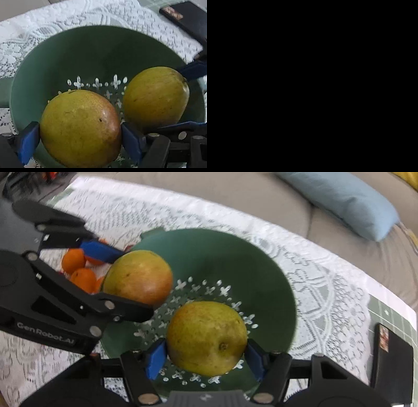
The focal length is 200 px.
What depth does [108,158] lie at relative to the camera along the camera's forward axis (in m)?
0.132

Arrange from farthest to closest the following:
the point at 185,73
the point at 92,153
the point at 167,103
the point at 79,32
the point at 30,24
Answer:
1. the point at 30,24
2. the point at 79,32
3. the point at 185,73
4. the point at 167,103
5. the point at 92,153

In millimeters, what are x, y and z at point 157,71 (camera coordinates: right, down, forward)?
(49, -11, 181)

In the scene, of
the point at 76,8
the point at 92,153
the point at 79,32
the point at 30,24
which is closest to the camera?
the point at 92,153

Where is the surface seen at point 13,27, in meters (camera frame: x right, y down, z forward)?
(-0.177, -0.111, 0.363)

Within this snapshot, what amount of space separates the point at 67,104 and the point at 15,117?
2.37 inches

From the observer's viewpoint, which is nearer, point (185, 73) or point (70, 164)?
point (70, 164)

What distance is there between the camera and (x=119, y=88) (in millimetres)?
295

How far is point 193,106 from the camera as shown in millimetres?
205

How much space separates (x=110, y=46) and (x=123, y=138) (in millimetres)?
160

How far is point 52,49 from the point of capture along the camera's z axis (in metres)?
0.231

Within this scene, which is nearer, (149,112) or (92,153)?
(92,153)

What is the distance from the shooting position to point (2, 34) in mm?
349

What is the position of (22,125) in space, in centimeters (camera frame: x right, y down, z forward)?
(-7.2, 3.8, 16.9)

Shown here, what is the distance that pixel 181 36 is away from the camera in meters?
0.408

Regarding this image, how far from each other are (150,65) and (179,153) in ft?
0.602

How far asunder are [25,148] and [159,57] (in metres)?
0.200

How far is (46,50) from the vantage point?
22.5 cm

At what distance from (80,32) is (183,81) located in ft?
0.452

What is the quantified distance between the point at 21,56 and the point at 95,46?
0.448 ft

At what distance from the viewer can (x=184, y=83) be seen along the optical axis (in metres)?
0.176

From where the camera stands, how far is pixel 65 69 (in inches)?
10.34

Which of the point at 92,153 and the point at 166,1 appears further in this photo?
the point at 166,1
